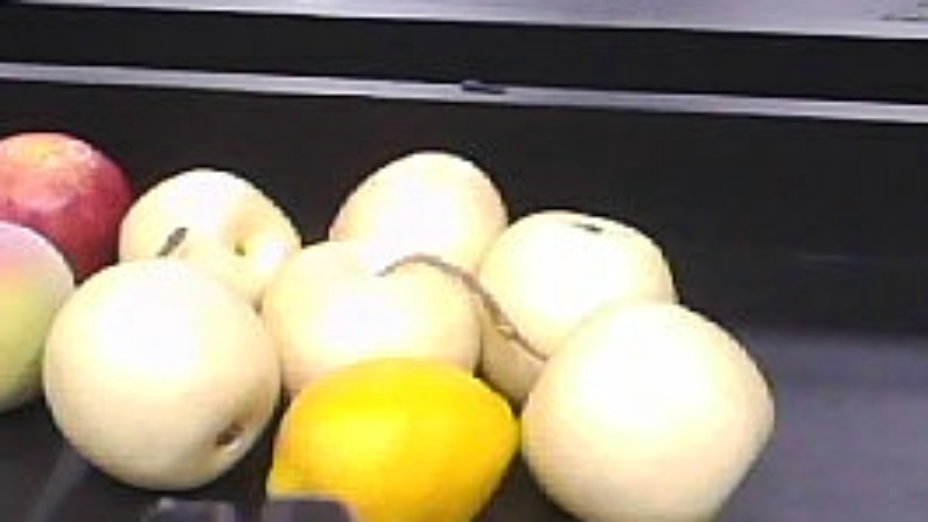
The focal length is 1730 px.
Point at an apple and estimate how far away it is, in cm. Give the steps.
Location: (162, 383)
Endpoints: (77, 289), (241, 453)
Span in the image = sqrt((241 - 77)^2 + (453 - 289)^2) = 232 px
Real span ≈ 8.3 cm
Depth = focal length * real span / span in the image = 1730 * 8.3 / 232 = 61.9 cm
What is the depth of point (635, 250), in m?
0.667
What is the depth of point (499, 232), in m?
0.723
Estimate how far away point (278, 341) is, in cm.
64.5
